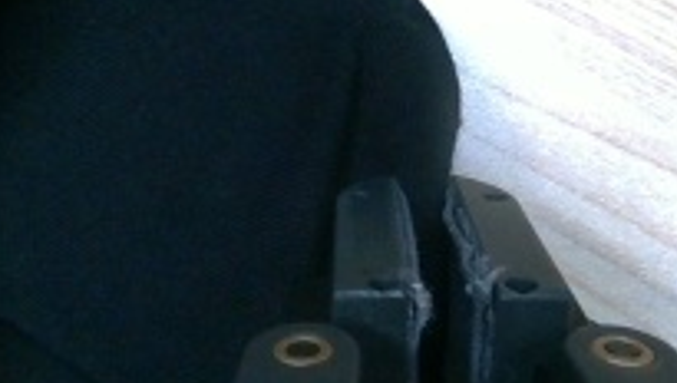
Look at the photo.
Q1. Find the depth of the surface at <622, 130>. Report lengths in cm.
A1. I'd estimate 12.8 cm.

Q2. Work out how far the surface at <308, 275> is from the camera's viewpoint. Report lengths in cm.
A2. Roughly 11.0 cm from the viewpoint.

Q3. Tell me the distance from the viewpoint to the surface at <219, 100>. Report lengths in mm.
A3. The depth is 129 mm.

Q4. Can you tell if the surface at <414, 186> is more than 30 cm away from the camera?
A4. No

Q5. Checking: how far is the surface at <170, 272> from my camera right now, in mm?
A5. Approximately 117 mm.

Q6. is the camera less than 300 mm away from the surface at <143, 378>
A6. Yes

